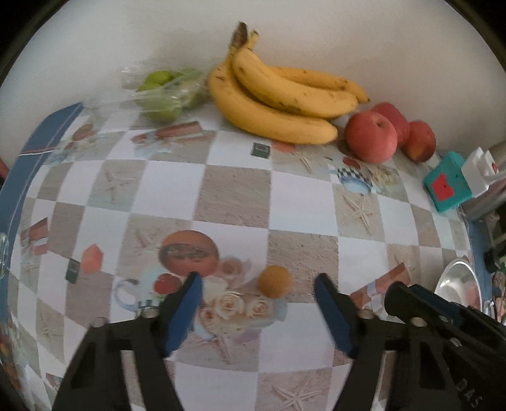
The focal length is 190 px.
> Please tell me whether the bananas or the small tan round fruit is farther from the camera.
the bananas
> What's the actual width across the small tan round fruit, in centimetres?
2.6 cm
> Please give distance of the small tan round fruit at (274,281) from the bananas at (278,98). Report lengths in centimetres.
18.2 cm
